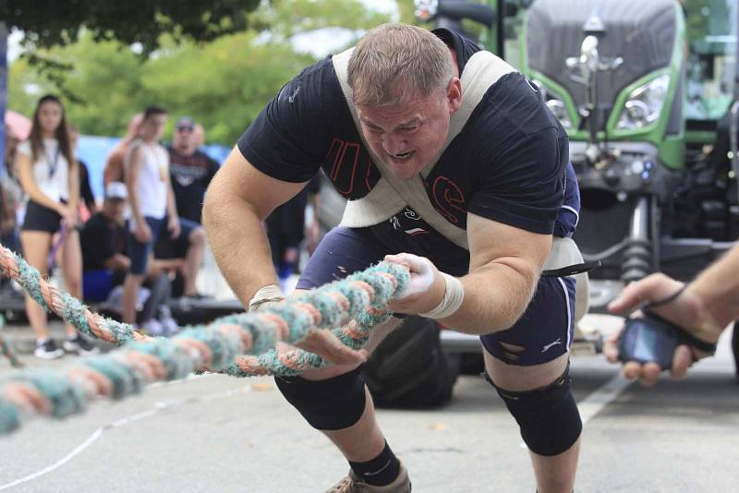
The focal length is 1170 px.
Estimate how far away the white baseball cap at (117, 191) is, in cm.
936.7
